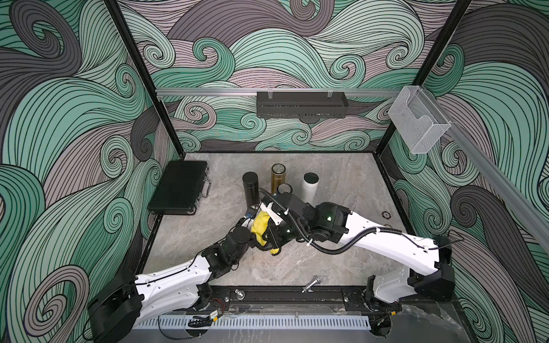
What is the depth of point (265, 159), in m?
1.207
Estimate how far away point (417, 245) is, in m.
0.414
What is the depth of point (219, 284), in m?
0.787
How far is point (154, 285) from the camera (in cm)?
46.5
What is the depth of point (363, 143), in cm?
124.4
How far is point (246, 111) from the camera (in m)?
1.079
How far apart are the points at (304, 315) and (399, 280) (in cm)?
36.3
